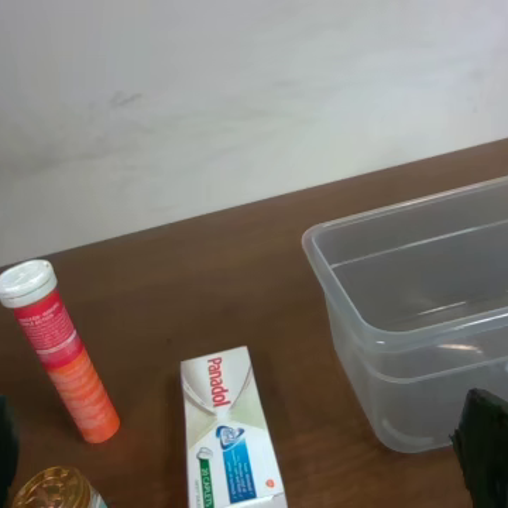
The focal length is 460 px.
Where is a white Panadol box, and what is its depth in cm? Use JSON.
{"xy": [232, 463], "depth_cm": 25.5}
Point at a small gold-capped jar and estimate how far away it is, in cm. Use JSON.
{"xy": [57, 488], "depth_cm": 23.2}
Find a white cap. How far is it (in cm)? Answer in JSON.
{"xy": [24, 282], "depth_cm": 25.3}
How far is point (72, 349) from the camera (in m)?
0.28
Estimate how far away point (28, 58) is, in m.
0.52
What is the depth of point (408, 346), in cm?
21.1
